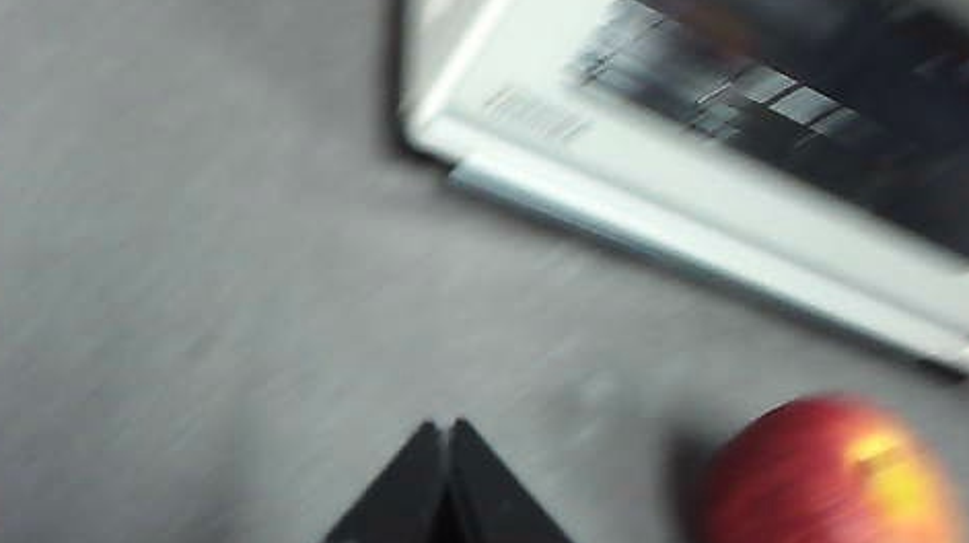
After a 7.9 cm push forward along its pointing axis, is the end effector still shy of the apple at pixel (832,519)?
Yep
Please report the up or down distance, in the wrist camera image, between the gripper's pointing line and the apple at pixel (832,519). (in centimeters) No need to be exact. Just the number. Positive means down.
12
Before grasping the apple at pixel (832,519), does the gripper need to go left?
Nope
